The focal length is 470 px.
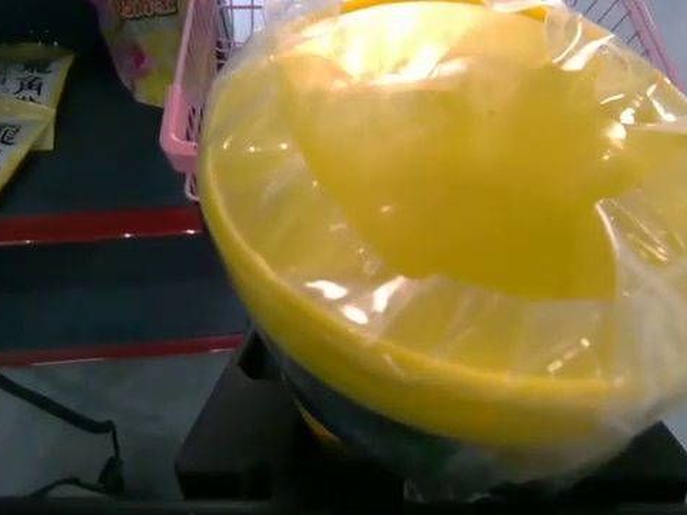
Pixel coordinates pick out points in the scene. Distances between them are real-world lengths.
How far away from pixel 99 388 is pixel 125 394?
2.16 inches

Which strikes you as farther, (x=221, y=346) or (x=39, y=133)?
(x=221, y=346)

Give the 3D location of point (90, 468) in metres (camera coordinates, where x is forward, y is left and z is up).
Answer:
(0.939, 0.490, -0.411)

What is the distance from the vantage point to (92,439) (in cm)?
95.8

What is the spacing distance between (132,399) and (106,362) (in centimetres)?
10.0

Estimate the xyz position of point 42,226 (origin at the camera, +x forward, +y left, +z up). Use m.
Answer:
(0.628, 0.389, 0.040)

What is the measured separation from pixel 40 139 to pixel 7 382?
0.595 m

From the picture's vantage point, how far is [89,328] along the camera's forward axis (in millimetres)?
967

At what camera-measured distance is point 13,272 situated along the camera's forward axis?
3.296 ft

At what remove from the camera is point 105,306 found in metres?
0.983

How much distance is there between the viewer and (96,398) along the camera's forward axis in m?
0.990

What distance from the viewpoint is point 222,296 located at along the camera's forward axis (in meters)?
0.998

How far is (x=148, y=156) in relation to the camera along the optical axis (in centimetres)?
66.2

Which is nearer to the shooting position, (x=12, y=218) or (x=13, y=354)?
(x=12, y=218)

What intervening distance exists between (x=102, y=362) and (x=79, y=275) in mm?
189

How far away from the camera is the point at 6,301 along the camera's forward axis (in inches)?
38.66
